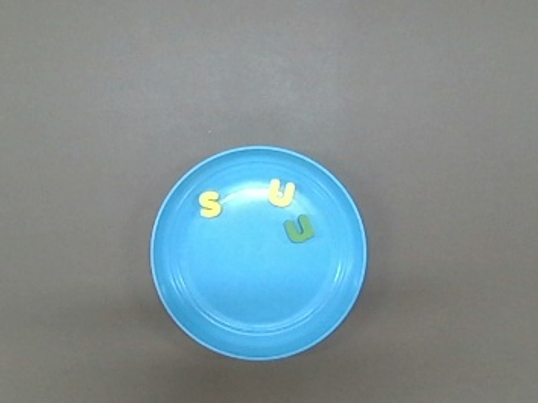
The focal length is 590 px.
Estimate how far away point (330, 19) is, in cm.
55.2
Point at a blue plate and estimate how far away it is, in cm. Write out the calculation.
Pixel: (257, 276)
Endpoints: (183, 329), (333, 178)
Size in the image = √((333 - 183)² + (329 - 178)²) = 213 px
True size ≈ 19.7 cm
Distance from the camera = focal length × true size / size in the image = 590 × 19.7 / 213 = 54.6 cm
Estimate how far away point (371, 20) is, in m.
0.55
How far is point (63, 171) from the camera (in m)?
0.56
